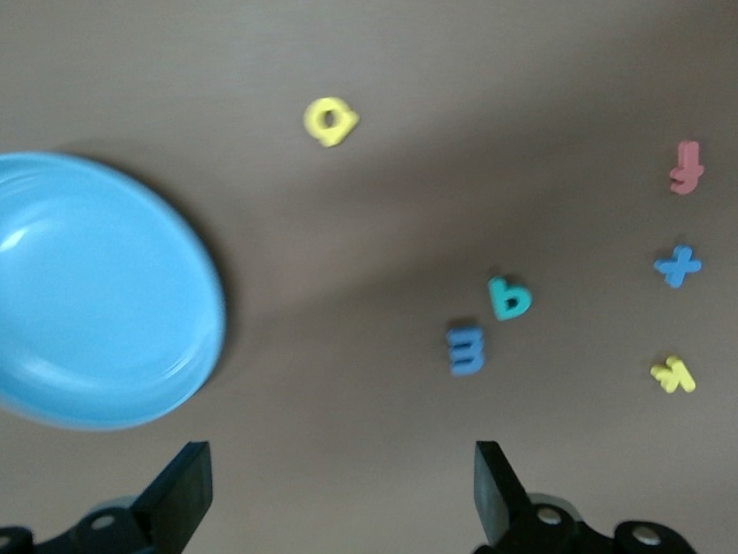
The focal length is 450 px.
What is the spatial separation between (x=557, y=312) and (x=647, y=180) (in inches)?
4.22

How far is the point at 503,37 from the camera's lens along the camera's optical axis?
0.264 m

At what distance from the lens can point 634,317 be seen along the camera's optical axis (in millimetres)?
334

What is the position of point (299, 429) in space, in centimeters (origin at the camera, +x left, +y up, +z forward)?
(6.0, -12.1, 36.5)

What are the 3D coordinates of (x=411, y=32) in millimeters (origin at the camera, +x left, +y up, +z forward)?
(-23, 147, 262)

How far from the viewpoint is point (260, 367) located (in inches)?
13.46

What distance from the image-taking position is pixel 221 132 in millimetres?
279

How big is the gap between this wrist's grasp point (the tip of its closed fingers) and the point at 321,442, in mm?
219

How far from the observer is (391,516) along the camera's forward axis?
0.401 meters

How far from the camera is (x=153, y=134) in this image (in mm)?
279

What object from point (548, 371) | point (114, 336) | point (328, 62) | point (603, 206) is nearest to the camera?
point (328, 62)

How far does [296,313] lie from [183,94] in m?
0.160

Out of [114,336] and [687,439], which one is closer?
[114,336]

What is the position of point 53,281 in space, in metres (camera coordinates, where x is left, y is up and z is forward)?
(0.221, 0.001, 0.307)

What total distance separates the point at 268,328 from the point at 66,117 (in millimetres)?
185

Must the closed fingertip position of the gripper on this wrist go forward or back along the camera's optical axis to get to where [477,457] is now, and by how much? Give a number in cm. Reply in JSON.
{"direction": "back", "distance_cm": 2.1}

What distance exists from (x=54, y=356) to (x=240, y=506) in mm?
197

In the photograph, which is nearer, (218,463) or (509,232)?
(509,232)

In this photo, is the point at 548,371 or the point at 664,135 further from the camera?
the point at 548,371

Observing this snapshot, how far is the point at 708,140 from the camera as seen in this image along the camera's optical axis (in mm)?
288

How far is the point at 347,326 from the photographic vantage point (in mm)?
331

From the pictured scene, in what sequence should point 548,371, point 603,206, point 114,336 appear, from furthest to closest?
point 548,371, point 114,336, point 603,206

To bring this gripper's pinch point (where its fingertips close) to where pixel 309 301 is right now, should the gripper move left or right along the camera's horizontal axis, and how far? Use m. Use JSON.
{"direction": "left", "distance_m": 0.035}

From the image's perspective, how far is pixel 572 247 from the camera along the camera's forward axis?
31.3 cm

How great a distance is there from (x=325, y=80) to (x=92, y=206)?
0.558ft

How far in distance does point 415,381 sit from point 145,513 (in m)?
0.255

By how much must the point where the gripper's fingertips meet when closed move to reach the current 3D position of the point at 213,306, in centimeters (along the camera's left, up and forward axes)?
(9.6, 4.6, 13.4)
